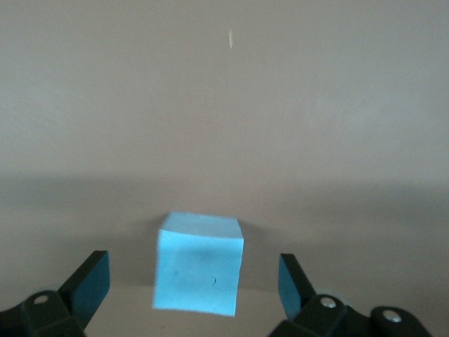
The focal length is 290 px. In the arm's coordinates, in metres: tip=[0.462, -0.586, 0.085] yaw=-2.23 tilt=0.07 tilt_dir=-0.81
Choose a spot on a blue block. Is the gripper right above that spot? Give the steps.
Blue block: pixel (199, 265)
Going straight down, the gripper lands at: (195, 260)
Offset right in the image: about 0.002 m
Offset up in the image: about -0.003 m
Image right, in the arm's axes = (cos(yaw), sin(yaw)) = (cos(-2.23), sin(-2.23)) = (-0.612, -0.790)
Image up, in the arm's axes = (-sin(yaw), cos(yaw)) = (0.790, -0.612)
Move = offset right * image right + offset up * image up = 0.002 * (-0.612, -0.790) + (-0.003) * (0.790, -0.612) = (-0.004, 0.000) m
New position = tip + move = (0.462, -0.586) + (-0.004, 0.000) = (0.458, -0.586) m
Distance to move = sqrt((-0.004)^2 + 0.000^2) = 0.004 m
Lined up (within 0.02 m)? 0.004 < 0.02, so yes
